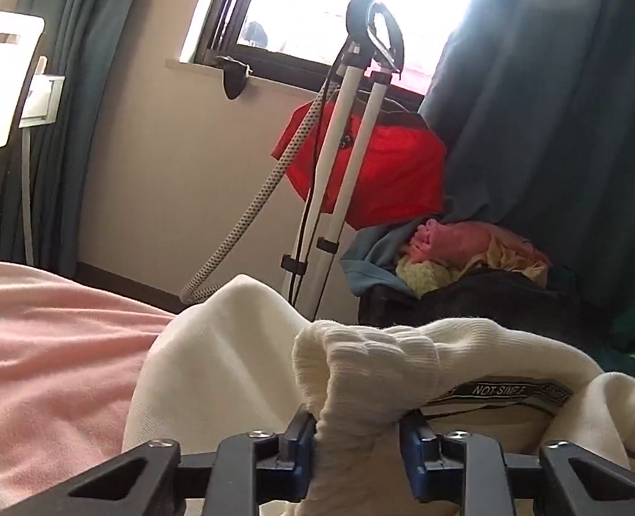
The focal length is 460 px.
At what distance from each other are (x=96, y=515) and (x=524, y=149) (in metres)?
1.182

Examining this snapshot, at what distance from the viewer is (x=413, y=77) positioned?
1212 millimetres

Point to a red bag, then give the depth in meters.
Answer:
(387, 167), 0.874 meters

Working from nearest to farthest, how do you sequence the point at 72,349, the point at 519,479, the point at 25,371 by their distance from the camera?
the point at 519,479
the point at 25,371
the point at 72,349

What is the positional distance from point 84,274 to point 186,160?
754 mm

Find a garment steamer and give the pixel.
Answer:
(349, 138)

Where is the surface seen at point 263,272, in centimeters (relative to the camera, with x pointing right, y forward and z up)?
(-20.5, 172.0, -5.5)

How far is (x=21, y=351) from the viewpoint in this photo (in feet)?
0.882

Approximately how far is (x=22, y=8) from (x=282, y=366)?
2.084 meters

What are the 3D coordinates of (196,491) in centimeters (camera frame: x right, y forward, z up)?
(-2.8, 9.0, -5.2)

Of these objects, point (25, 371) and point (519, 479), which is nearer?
point (519, 479)

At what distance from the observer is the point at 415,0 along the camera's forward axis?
49.81 inches

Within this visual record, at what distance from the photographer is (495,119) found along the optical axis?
1.053m

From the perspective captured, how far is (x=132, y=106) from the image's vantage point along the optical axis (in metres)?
1.646

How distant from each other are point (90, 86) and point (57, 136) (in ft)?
0.814

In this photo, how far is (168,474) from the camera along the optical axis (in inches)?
3.21

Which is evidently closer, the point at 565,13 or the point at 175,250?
the point at 565,13

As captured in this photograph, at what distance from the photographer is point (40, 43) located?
104.6 centimetres

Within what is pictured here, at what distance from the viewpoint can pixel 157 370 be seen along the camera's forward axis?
26.2cm
